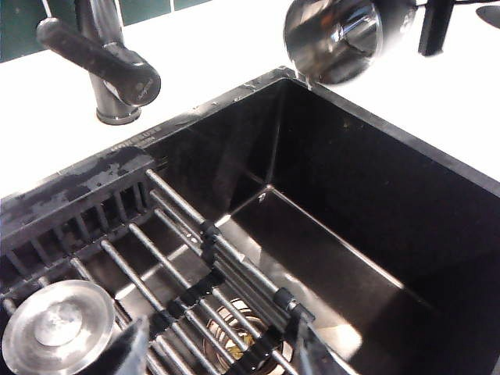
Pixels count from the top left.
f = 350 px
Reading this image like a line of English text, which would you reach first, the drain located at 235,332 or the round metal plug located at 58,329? the round metal plug
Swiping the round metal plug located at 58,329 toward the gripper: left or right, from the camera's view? right
